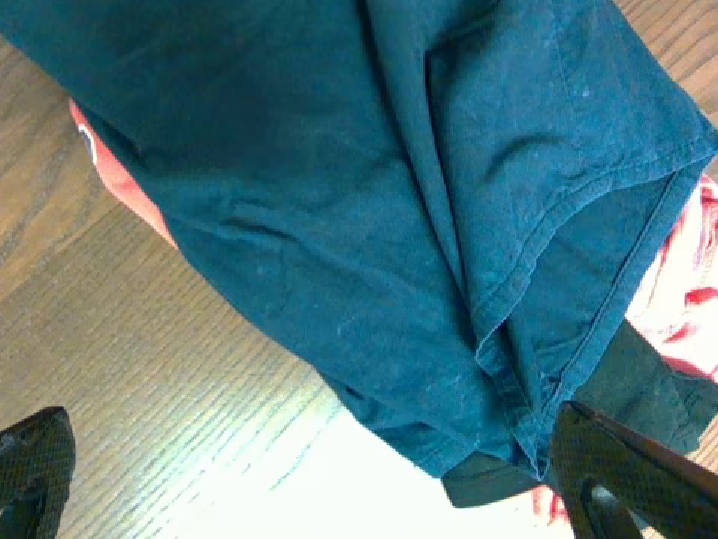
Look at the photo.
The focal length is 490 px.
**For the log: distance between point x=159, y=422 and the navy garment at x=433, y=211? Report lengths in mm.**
171

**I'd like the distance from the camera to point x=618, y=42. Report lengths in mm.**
263

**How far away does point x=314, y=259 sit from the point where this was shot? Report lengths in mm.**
222

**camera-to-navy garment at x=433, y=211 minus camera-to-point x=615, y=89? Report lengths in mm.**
-42

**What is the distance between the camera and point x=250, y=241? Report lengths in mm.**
217

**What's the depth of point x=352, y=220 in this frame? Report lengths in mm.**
223

